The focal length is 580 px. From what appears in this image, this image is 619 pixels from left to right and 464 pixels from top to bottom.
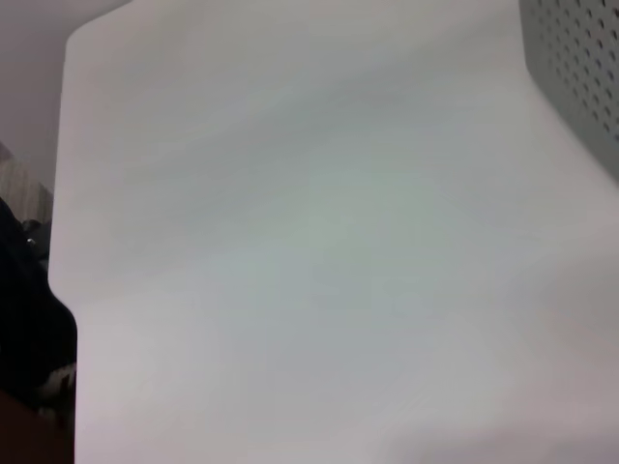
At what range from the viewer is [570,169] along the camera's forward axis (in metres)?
0.32

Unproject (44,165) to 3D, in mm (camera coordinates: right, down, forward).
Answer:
(-385, -99, 842)

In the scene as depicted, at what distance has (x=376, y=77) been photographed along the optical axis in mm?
432

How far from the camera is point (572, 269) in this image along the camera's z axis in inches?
11.17

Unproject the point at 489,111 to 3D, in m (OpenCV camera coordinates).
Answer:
(0.110, -0.078, 0.371)

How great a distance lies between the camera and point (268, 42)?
51.5cm

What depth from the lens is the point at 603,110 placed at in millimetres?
285

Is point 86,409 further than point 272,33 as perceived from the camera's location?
No

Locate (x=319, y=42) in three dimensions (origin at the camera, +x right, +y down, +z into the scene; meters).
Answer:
(0.004, -0.161, 0.488)

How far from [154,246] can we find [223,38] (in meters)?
0.24

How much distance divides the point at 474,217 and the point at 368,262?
6.3 centimetres

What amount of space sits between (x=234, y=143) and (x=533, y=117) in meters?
0.21

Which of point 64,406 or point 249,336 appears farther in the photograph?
point 64,406

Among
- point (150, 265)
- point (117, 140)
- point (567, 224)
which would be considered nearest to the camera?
point (567, 224)

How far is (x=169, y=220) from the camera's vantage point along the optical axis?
406 mm

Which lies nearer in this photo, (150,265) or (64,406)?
(150,265)

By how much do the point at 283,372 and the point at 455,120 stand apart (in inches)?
7.64

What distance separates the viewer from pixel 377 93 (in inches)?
16.54

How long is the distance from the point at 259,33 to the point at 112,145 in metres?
0.17

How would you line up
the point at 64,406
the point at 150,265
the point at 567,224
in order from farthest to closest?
1. the point at 64,406
2. the point at 150,265
3. the point at 567,224

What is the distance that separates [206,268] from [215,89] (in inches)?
7.65

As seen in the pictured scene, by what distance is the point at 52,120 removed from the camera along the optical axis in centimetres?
78.4

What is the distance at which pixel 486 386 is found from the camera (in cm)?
26.1
